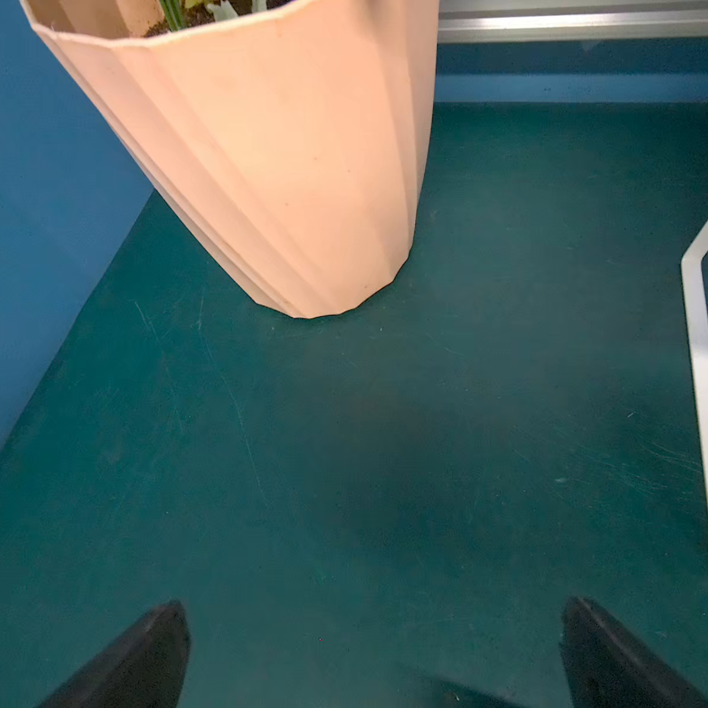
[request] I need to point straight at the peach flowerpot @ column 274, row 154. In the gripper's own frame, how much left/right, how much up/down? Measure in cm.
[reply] 4.2 cm to the left and 9.0 cm up
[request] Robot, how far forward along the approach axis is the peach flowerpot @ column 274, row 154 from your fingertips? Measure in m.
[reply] approx. 0.124 m
